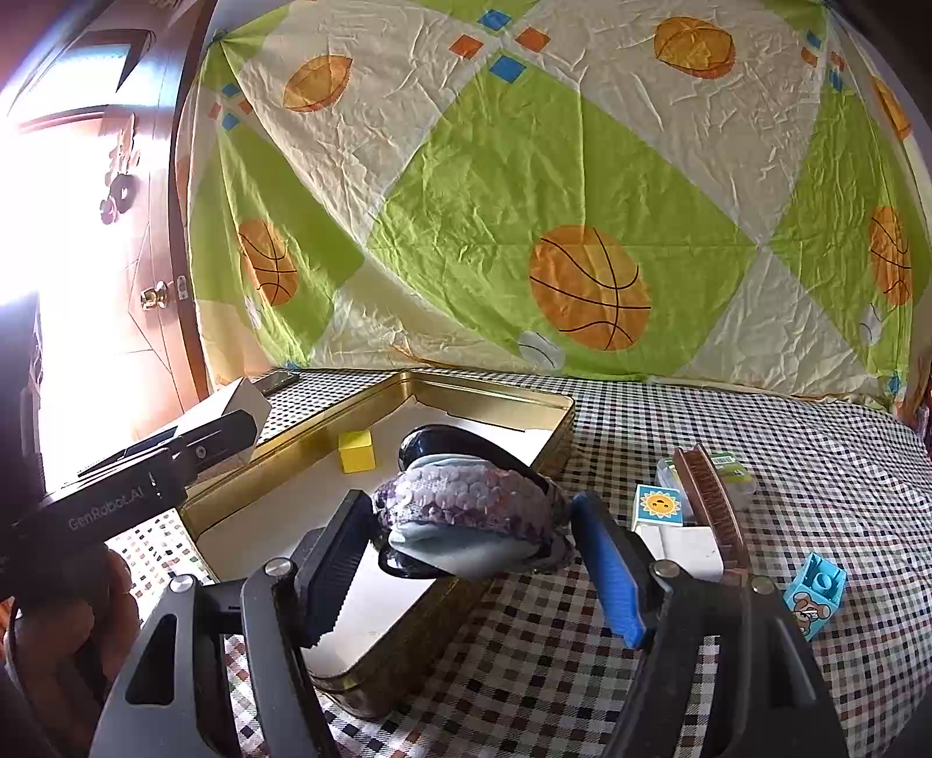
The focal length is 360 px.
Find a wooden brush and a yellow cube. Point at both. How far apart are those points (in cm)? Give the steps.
Wooden brush: at (708, 495), depth ~ 19.3 cm
Yellow cube: at (356, 451), depth ~ 28.8 cm
Offset in the image plane ~ 25.3 cm
Depth offset = 28.8 - 19.3 = 9.5 cm
Distance = sqrt(offset in the image plane**2 + depth offset**2) = sqrt(25.3**2 + 9.5**2) = 27.0 cm
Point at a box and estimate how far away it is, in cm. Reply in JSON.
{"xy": [233, 408], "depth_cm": 14.8}
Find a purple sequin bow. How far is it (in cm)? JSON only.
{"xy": [466, 507], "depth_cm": 8.6}
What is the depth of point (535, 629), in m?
0.158
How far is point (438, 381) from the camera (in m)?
0.385
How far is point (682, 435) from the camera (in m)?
0.325
